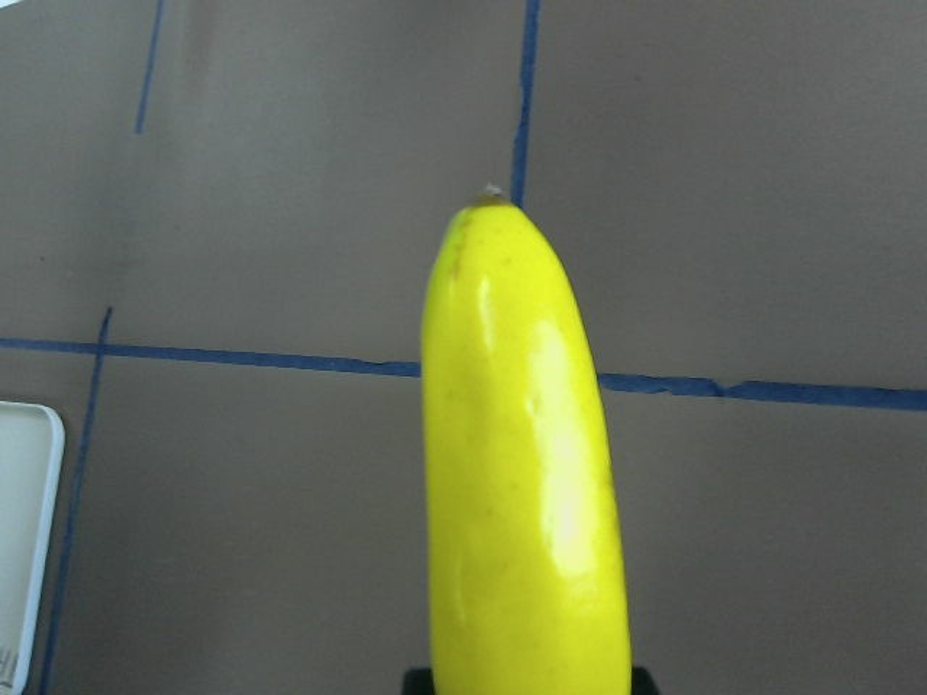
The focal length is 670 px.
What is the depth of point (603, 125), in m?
0.414
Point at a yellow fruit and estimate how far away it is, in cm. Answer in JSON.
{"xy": [526, 568], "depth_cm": 11.4}
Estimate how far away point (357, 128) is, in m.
0.506
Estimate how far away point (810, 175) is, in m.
0.354
